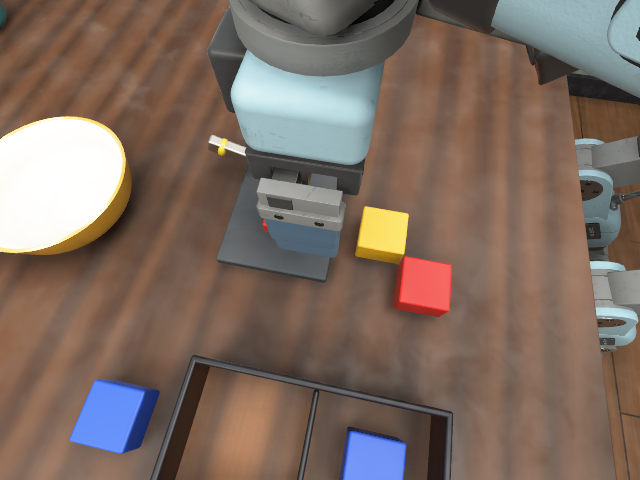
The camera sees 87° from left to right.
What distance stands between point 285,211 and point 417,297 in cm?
15.3

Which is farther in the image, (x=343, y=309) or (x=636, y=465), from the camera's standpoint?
(x=636, y=465)

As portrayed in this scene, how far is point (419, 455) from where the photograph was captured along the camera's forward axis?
238 millimetres

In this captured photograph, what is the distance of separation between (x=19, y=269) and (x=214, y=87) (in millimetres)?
269

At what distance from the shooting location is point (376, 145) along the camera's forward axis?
0.357 metres

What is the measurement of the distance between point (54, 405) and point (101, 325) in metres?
0.064

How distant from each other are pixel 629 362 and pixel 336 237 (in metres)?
1.459

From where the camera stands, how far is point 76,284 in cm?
30.0

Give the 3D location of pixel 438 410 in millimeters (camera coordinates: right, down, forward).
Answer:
(77, 111, 218)

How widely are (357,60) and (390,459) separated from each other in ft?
0.747

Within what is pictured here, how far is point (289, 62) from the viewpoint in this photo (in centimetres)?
11.5

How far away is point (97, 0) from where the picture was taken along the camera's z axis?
18.16 inches

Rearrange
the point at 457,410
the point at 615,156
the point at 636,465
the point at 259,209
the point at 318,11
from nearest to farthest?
1. the point at 318,11
2. the point at 259,209
3. the point at 457,410
4. the point at 615,156
5. the point at 636,465

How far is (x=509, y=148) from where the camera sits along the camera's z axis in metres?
0.354

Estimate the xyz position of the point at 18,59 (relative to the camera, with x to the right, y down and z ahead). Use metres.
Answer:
(-0.373, -0.223, 0.416)

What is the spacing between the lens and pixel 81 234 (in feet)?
0.885

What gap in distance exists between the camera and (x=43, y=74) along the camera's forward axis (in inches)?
15.96

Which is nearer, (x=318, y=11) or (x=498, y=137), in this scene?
(x=318, y=11)

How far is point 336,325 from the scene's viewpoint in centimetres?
28.3

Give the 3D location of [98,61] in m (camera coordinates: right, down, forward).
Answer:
(-0.272, -0.219, 0.413)

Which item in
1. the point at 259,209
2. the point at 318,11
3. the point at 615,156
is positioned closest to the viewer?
the point at 318,11

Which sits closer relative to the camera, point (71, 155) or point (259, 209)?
point (259, 209)

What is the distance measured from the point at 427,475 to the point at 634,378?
1.333 m
